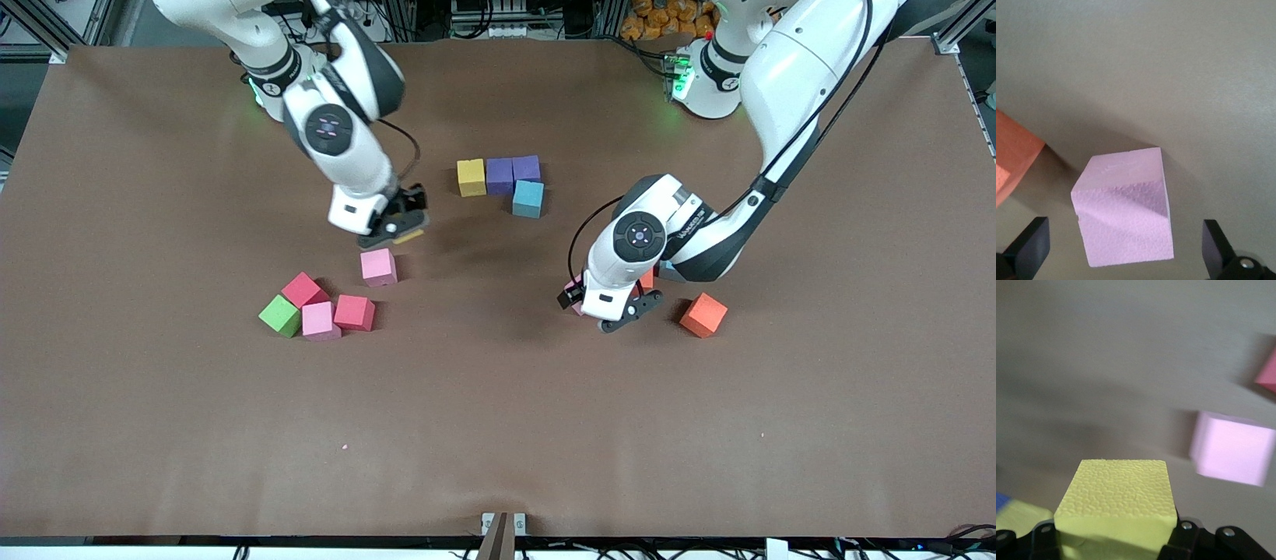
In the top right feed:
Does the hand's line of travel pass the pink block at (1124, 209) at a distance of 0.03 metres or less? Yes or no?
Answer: Yes
